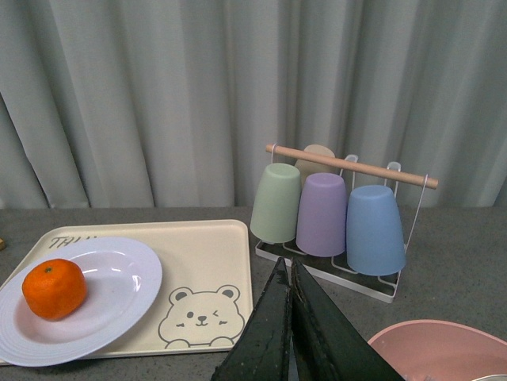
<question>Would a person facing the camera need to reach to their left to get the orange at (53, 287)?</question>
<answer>no</answer>
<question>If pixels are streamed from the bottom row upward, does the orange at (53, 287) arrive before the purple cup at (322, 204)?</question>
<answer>yes</answer>
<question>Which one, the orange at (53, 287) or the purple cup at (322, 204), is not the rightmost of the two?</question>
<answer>the orange</answer>
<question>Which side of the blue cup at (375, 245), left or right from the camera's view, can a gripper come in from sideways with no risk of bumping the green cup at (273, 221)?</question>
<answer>right</answer>
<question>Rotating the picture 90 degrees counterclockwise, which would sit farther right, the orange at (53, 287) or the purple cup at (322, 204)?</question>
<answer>the orange</answer>
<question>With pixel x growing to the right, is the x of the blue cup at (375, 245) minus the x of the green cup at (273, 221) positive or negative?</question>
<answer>positive</answer>
